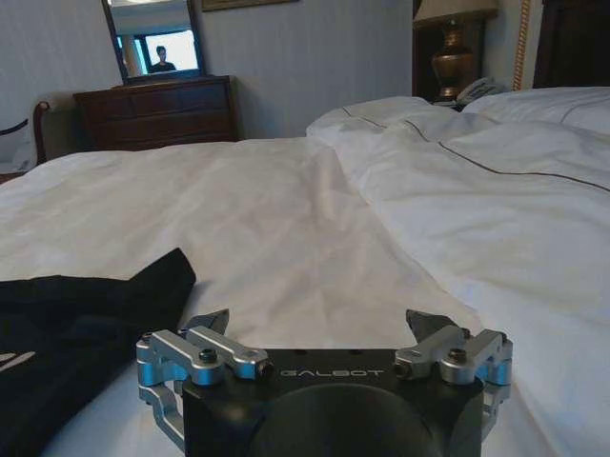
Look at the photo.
i need the depth for pixel column 268, row 119
1) 3.35m 2) 1.90m
1) 3.35m
i need the depth for pixel column 534, row 286
1) 0.78m 2) 0.28m 3) 0.47m 4) 0.17m
2) 0.28m
i need the depth for pixel column 131, row 149
1) 1.32m 2) 0.28m 3) 2.88m 4) 0.61m
3) 2.88m
i need the depth for pixel column 42, row 97
1) 1.56m 2) 2.52m 3) 0.96m
2) 2.52m
i need the depth for pixel column 284, row 98
1) 20.56m 2) 6.06m 3) 11.16m 4) 3.29m
4) 3.29m
i need the depth for pixel column 182, row 256
1) 0.45m 2) 0.92m
1) 0.45m
what is distance of pixel column 499, row 297 to the camera
1) 1.07m 2) 0.56m 3) 0.15m 4) 0.29m
4) 0.29m
Report the point-to-point distance between pixel column 131, row 149 and pixel column 268, row 119.
1) 2.41m 2) 4.93m 3) 1.18m
3) 1.18m
